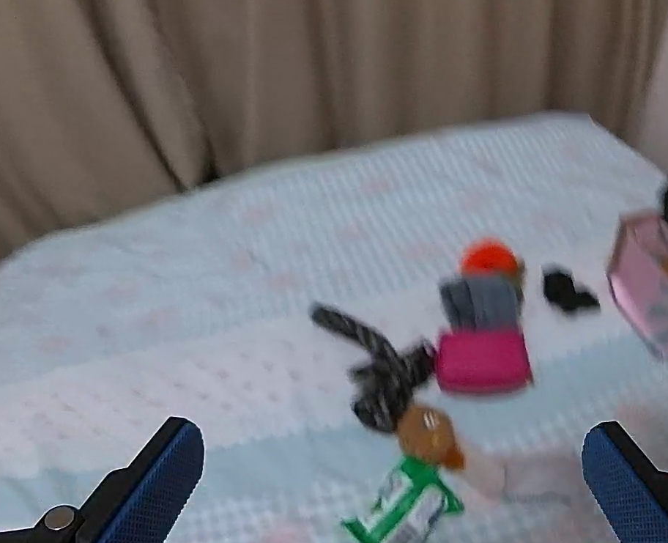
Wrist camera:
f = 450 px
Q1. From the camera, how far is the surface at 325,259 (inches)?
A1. 27.3 inches

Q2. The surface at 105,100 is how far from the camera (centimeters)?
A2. 73.6 centimeters

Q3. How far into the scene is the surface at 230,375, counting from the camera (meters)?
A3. 0.560 meters

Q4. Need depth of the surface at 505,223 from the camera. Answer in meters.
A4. 0.697 meters

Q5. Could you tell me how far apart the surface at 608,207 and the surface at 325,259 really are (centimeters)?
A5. 50.3 centimeters

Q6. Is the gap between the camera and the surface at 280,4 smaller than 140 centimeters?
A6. yes

